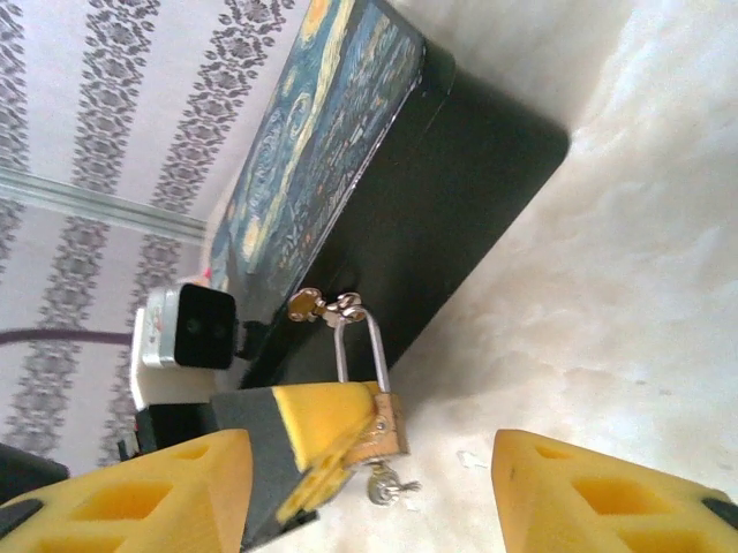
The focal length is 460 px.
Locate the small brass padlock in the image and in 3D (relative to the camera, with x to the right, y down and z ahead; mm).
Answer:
(389, 417), at (8, 55, 184)

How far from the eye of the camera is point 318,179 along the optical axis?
211 millimetres

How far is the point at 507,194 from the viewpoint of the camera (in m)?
0.204

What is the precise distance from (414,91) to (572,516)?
13.9 centimetres

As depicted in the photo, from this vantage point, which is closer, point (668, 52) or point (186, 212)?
point (668, 52)

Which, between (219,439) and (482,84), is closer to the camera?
(219,439)

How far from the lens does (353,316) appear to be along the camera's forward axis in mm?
222

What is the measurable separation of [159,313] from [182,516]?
7.04 inches

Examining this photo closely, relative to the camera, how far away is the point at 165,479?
70 millimetres

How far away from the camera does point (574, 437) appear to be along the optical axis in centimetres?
17.0

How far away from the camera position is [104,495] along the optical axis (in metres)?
0.067

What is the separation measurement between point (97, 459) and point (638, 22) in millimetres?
870

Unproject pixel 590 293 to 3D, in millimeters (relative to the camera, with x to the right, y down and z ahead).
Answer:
(87, 5, 176)

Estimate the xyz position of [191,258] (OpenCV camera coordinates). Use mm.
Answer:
(-369, -47, 941)

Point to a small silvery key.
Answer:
(385,489)

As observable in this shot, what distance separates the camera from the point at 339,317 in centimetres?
22.0

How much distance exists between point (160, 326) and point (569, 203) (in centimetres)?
19.6

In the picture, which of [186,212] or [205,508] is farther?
[186,212]

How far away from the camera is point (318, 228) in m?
0.199
